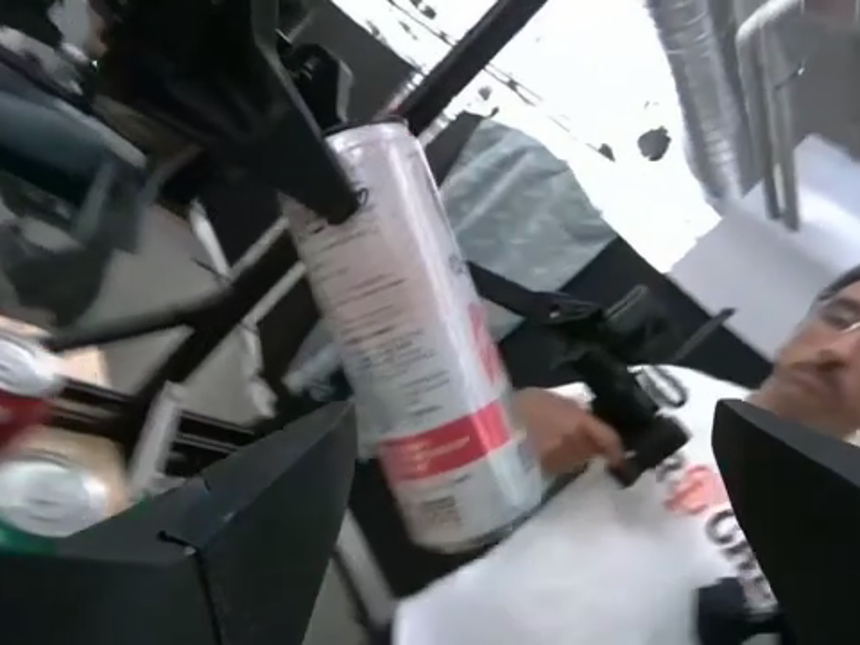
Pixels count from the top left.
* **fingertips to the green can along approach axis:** 12.7 cm
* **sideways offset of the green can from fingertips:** 22.3 cm to the left
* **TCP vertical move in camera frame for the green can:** down
